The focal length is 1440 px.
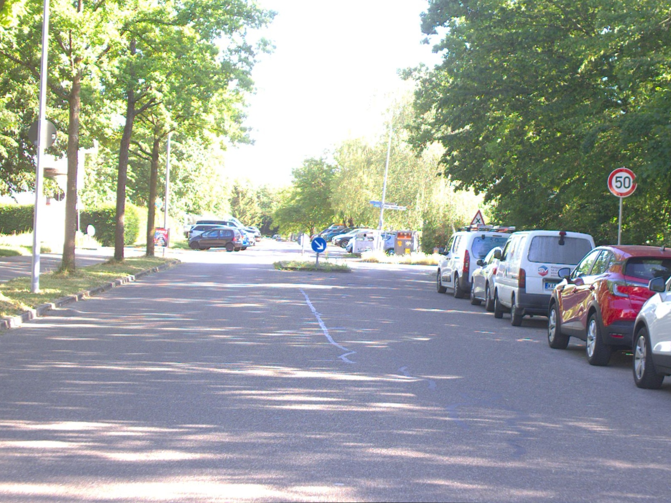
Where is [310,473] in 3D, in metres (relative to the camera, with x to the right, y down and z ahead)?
(-0.16, 1.41, 9.19)

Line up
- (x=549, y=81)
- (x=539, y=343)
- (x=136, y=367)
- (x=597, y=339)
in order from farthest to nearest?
(x=549, y=81) > (x=539, y=343) > (x=597, y=339) > (x=136, y=367)

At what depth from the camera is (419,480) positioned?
8.84 m

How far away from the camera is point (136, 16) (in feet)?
119

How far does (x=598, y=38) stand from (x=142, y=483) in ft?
87.7

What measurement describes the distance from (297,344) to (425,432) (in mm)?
8141

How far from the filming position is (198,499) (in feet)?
27.1

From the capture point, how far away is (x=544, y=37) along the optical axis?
32.8 meters

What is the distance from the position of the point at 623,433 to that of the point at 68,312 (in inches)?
588

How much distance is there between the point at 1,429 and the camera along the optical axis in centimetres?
1079

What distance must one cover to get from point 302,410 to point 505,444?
2.28m

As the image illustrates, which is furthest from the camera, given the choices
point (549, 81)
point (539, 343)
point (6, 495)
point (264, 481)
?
point (549, 81)

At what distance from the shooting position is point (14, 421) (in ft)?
37.0

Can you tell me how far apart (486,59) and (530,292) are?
14.6 metres

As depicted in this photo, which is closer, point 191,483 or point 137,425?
point 191,483

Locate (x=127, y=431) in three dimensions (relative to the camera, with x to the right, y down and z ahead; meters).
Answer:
(-1.56, 1.35, 10.83)

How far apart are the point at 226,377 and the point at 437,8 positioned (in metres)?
37.5

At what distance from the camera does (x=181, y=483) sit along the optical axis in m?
8.68

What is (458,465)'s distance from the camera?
30.9 ft

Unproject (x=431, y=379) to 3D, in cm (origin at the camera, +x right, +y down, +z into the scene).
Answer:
(102, 135, 1524)

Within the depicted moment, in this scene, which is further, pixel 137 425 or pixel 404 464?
pixel 137 425

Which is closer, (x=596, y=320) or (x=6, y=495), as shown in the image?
(x=6, y=495)

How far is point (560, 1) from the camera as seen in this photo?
33.9 metres
